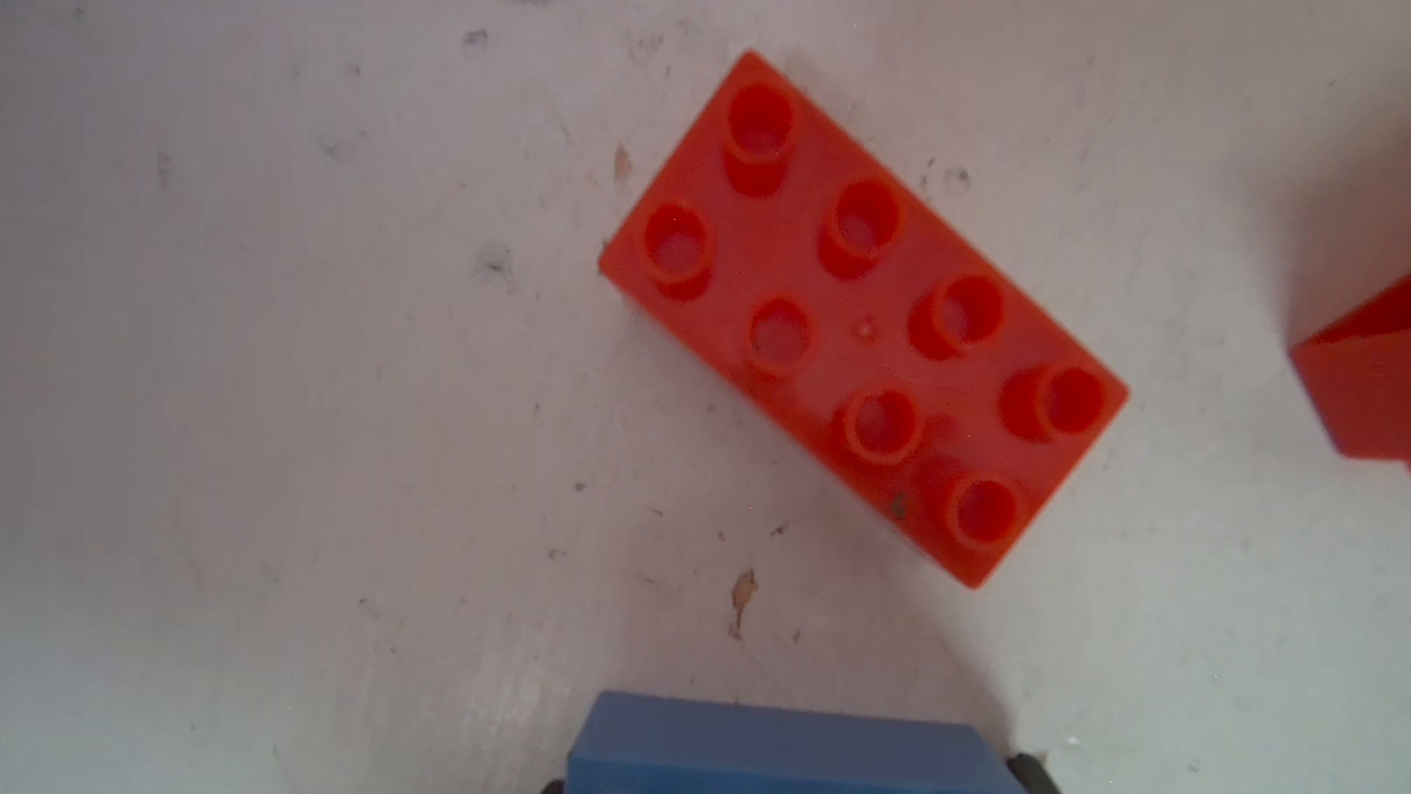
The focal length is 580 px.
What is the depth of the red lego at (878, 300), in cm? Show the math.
Actual size: about 3.1 cm
Edge pixels: (776, 419), (944, 224)
Apparent size = sqrt((944 - 776)^2 + (419 - 224)^2) = 257 px
Depth = focal length * actual size / apparent size = 580 * 3.1 / 257 = 7.0 cm
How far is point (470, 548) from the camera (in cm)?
9.6
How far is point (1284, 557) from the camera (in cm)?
9.4
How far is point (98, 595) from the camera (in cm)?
9.7
